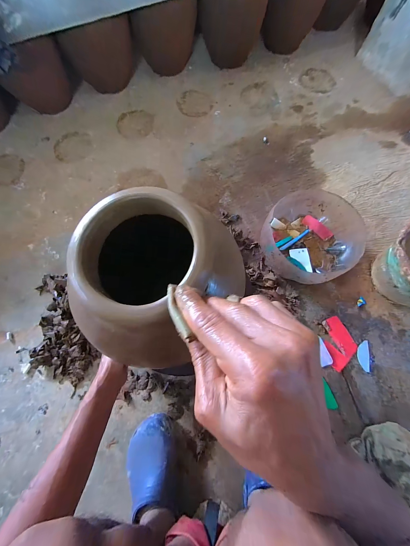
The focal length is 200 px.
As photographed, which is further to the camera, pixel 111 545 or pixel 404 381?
pixel 404 381

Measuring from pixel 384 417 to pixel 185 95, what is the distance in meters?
1.21

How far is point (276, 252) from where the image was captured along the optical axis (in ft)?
1.61

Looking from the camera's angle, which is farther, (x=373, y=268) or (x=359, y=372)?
(x=373, y=268)

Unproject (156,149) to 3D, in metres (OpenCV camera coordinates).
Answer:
(-0.176, -0.450, 0.741)

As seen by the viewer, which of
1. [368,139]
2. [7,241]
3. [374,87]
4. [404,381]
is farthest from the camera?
[374,87]

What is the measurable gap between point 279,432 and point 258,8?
1.21m

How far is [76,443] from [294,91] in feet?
4.04

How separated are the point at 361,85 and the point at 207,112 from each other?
0.61 m

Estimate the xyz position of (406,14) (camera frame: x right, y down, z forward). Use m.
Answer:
(0.667, -0.857, 0.674)

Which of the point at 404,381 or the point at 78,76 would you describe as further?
the point at 78,76

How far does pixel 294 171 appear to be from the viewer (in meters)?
0.71

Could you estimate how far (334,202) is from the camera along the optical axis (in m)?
0.55

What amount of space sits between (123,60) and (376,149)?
0.96 m

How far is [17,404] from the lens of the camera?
1.718ft

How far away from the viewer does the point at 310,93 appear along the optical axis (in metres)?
0.79

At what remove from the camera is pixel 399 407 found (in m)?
0.50

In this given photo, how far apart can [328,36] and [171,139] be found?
37.13 inches

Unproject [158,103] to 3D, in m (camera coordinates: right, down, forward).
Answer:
(-0.183, -0.670, 0.801)

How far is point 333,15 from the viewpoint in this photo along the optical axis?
0.89 m

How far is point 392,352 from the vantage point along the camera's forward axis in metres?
0.53

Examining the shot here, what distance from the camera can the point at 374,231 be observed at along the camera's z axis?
633 millimetres

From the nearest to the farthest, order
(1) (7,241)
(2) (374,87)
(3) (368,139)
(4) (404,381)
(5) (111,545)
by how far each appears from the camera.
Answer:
(5) (111,545) < (4) (404,381) < (1) (7,241) < (3) (368,139) < (2) (374,87)
